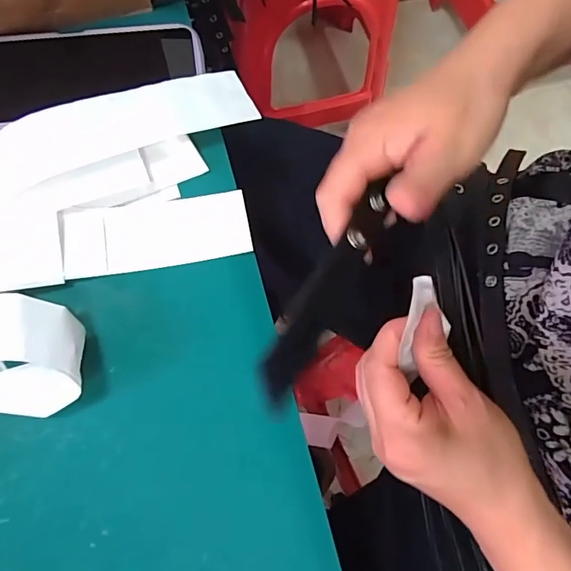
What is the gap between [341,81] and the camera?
133.4cm

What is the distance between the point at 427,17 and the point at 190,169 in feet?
4.335

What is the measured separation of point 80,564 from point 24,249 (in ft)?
0.561

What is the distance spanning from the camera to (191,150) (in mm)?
308

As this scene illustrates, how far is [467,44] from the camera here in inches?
9.44

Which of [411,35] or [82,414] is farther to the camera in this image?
[411,35]

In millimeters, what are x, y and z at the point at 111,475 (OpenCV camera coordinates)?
(-93, 101, 260)

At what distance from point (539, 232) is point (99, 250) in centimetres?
31.3

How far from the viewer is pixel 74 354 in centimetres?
25.0

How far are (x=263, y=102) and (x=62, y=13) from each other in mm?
695

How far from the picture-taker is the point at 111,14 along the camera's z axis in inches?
13.67

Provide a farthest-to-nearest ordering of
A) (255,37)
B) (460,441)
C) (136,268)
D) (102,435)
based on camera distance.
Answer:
1. (255,37)
2. (136,268)
3. (102,435)
4. (460,441)

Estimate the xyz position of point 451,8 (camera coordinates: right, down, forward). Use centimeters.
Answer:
(48.6, -81.2, 131.9)

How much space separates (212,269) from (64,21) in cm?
22.9

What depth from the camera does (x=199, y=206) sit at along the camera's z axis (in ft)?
1.001

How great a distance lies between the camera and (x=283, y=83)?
1.302 meters

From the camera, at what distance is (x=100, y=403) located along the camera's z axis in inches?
10.57

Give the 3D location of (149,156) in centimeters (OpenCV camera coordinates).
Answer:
(-9.2, -8.7, 30.9)

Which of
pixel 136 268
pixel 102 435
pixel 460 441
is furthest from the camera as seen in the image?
pixel 136 268

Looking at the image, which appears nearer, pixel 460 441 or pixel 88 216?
pixel 460 441

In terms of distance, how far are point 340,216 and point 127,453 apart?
17.3 cm

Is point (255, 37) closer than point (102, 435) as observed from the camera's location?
No

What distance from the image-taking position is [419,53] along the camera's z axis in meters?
1.254
